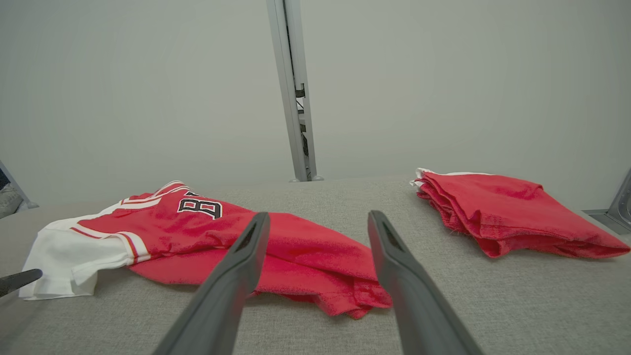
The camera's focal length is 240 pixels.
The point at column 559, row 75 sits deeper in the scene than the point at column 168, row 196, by 24.3 cm.
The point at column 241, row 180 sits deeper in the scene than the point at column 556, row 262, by 53.2 cm.
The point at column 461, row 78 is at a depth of 59.7 cm.
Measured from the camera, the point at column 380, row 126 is 66.9 cm away.
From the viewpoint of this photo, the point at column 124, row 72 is 61.2 cm away.
